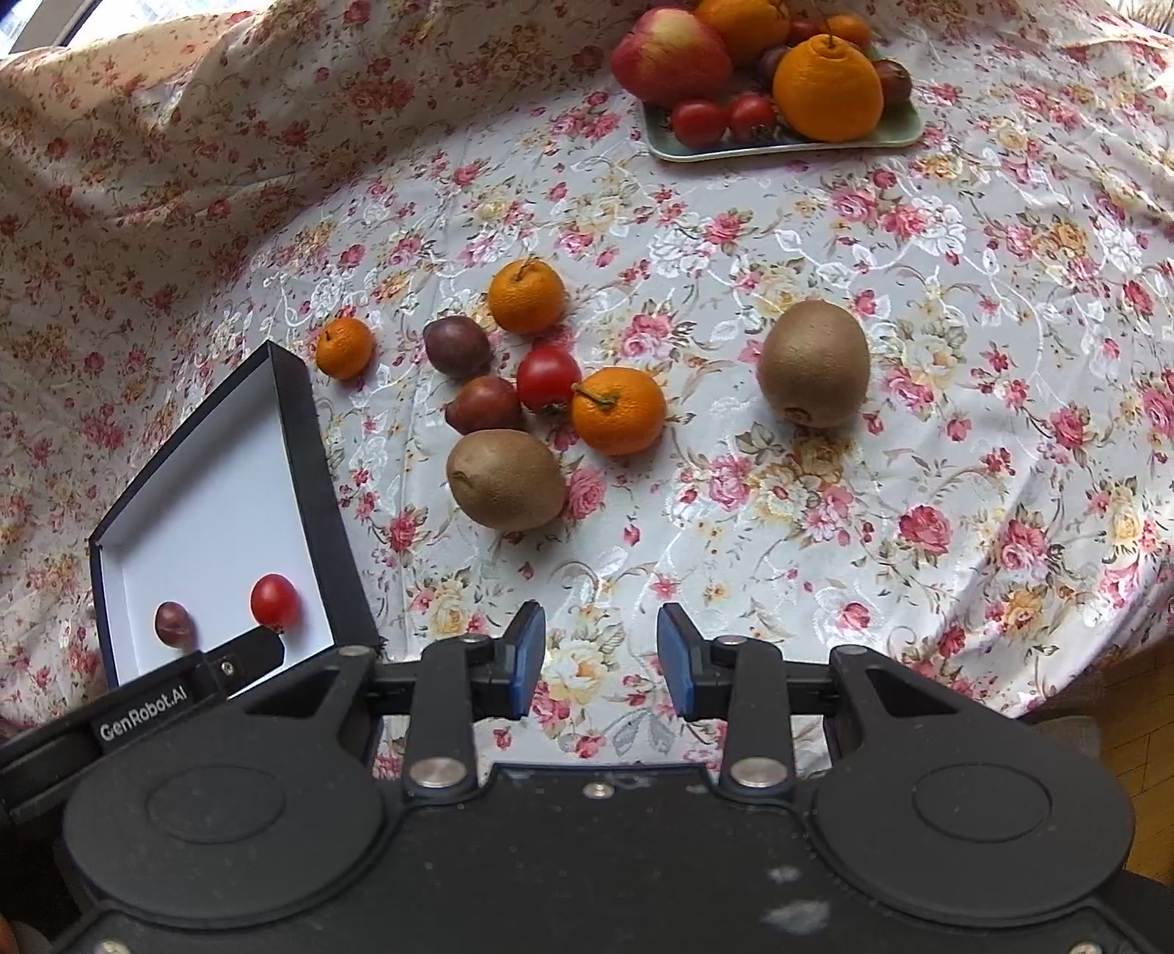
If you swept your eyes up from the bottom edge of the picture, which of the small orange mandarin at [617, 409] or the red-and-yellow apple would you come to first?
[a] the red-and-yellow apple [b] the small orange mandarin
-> b
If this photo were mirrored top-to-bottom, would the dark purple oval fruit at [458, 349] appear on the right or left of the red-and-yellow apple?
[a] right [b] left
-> b
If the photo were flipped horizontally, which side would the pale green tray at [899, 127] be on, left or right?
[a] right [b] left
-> b
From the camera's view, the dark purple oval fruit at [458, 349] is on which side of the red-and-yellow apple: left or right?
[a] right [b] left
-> b
